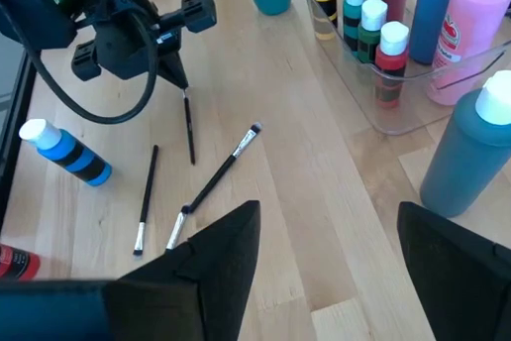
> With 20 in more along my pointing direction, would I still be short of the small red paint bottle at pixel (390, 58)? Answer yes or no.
No
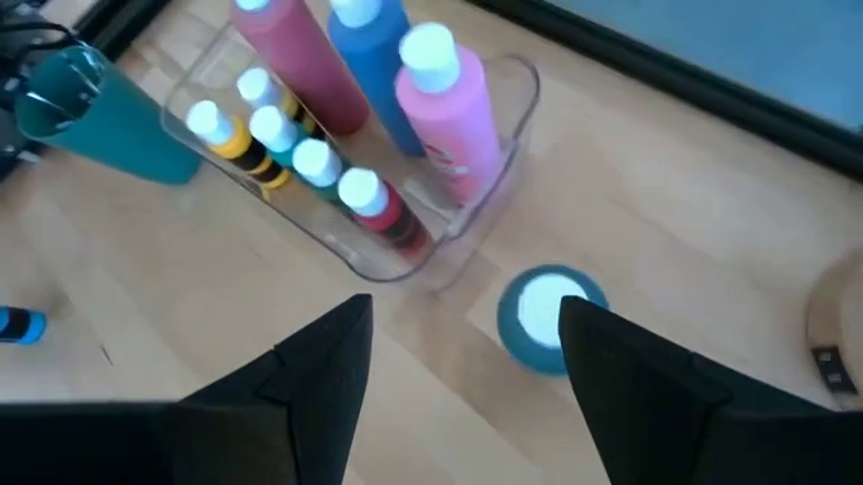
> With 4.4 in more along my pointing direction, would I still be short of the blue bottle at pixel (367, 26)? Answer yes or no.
Yes
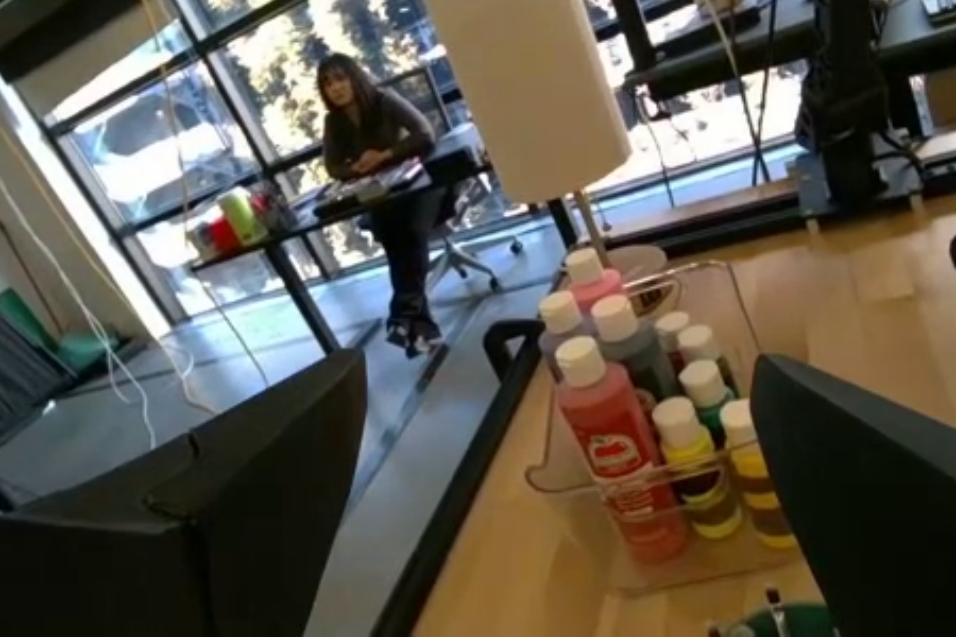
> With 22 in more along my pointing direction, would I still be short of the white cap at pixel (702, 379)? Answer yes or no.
No
